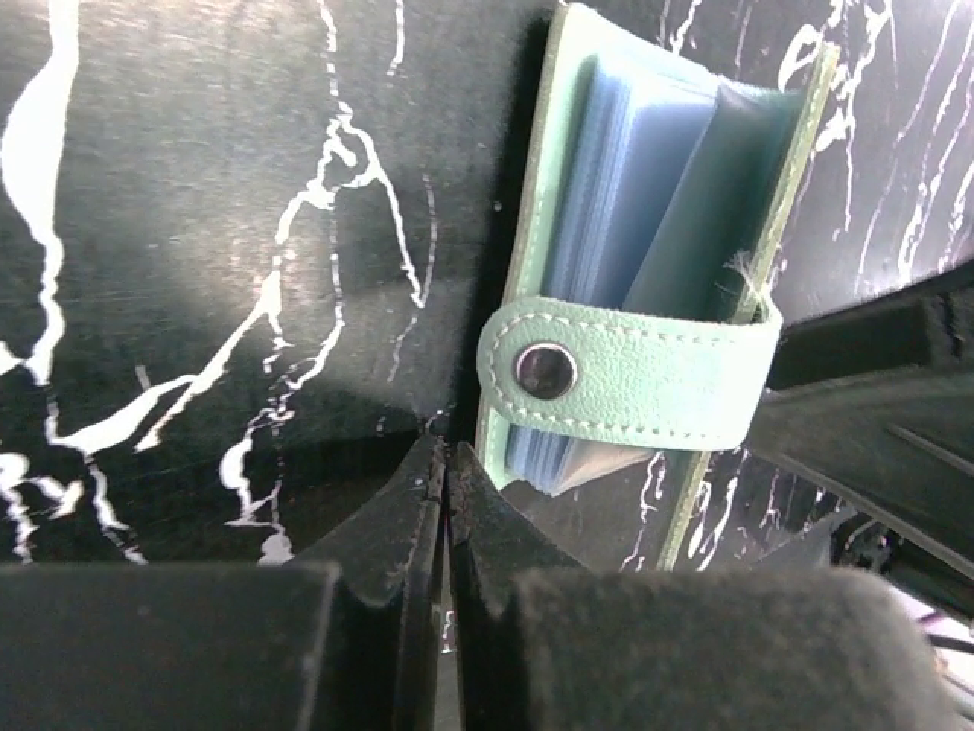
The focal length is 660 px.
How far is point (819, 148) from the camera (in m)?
0.212
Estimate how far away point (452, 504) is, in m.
0.104
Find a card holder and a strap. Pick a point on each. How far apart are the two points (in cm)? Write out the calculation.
Card holder: at (629, 338), depth ≈ 11.1 cm
Strap: at (665, 395), depth ≈ 11.2 cm
Gap in the image plane ≈ 1.2 cm
Depth gap = 11.2 − 11.1 = 0.1 cm
Distance = √(gap in the image plane² + depth gap²) = √(1.2² + 0.1²) = 1.2 cm
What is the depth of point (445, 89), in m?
0.120
